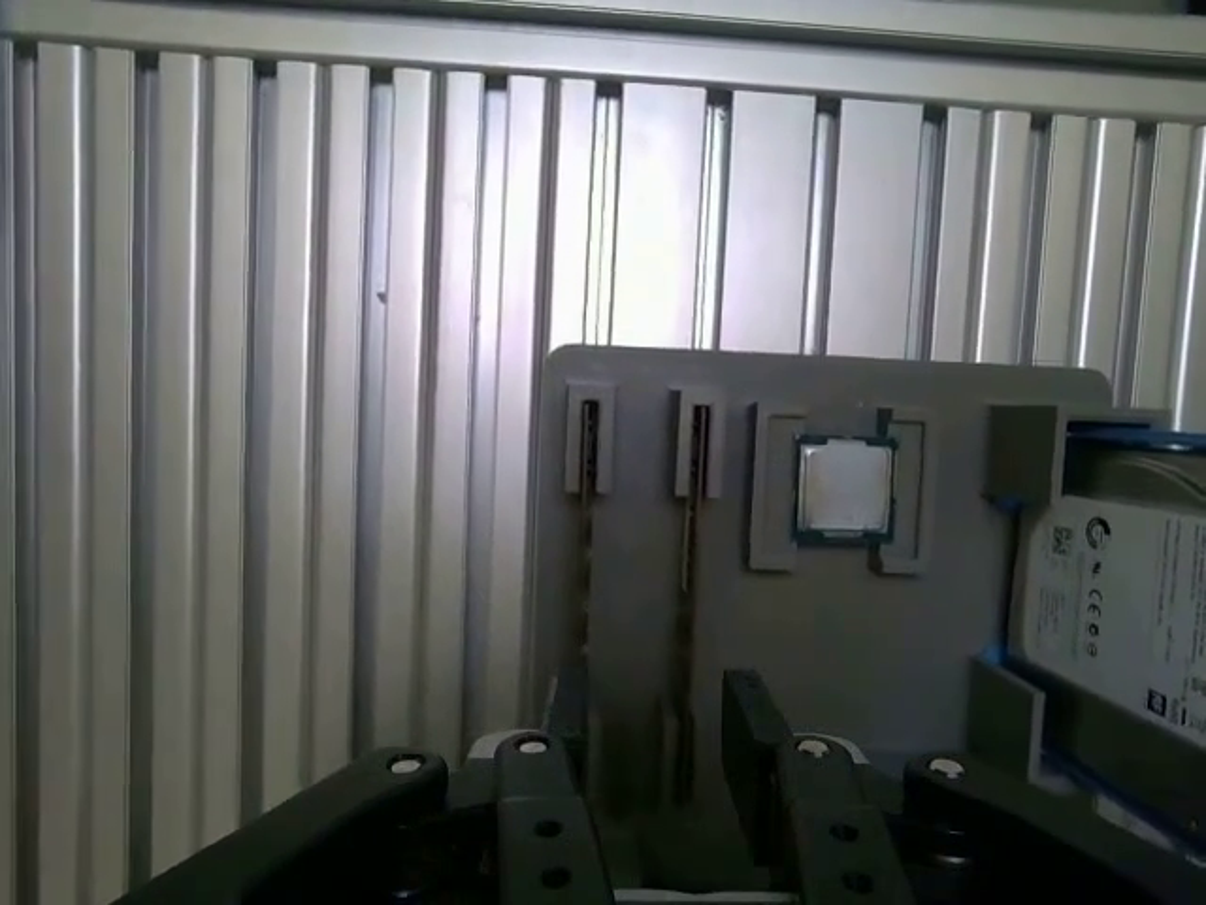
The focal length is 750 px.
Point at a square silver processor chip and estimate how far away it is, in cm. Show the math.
Pixel: (843, 489)
Edges: (843, 537), (846, 437)
Apparent size = sqrt((846 - 843)^2 + (537 - 437)^2) = 100 px
Real size ≈ 3.4 cm
Distance = focal length * real size / apparent size = 750 * 3.4 / 100 = 25.5 cm
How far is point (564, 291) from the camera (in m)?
0.265
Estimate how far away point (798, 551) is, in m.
0.266
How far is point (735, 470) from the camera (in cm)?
26.1
